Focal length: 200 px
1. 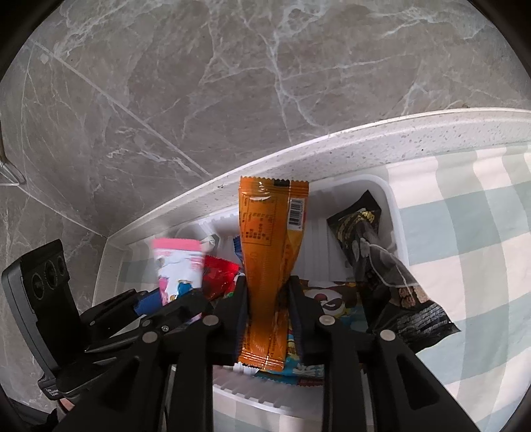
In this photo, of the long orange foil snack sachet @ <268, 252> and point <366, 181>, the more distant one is point <366, 181>.
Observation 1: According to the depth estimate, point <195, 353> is 58 mm from the camera.
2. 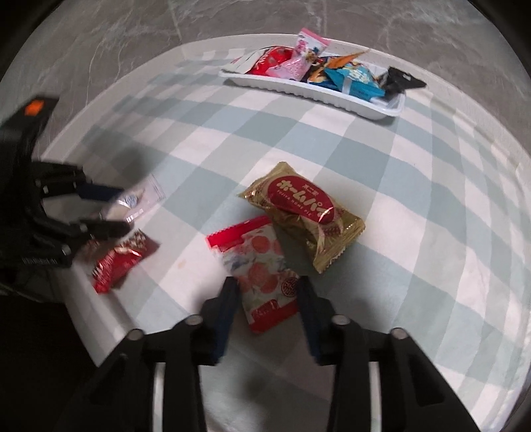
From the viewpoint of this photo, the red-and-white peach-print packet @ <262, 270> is 124 mm away.
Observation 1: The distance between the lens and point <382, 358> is 52 mm.
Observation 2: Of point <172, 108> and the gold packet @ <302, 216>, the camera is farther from point <172, 108>.
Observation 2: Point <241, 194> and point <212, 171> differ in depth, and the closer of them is point <241, 194>.
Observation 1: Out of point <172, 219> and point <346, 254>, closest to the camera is point <346, 254>.
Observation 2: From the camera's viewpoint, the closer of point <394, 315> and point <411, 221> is point <394, 315>.
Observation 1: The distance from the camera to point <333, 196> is 172 mm.
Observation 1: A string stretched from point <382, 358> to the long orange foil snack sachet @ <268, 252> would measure 74 mm.
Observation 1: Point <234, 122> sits 152 mm from the camera.
